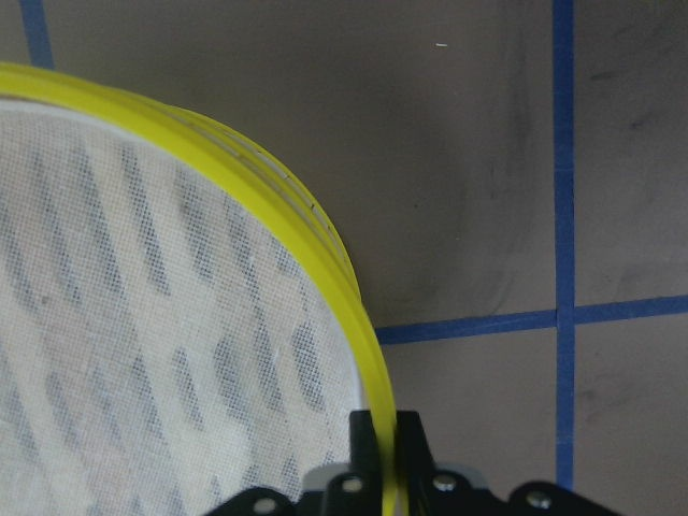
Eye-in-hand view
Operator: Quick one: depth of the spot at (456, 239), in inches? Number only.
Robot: 9.9
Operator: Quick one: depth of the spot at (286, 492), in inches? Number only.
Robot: 7.0
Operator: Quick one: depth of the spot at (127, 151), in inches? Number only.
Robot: 5.9
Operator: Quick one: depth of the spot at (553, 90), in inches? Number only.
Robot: 9.3
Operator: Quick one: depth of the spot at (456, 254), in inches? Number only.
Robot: 9.9
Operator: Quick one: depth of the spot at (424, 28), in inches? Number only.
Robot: 9.0
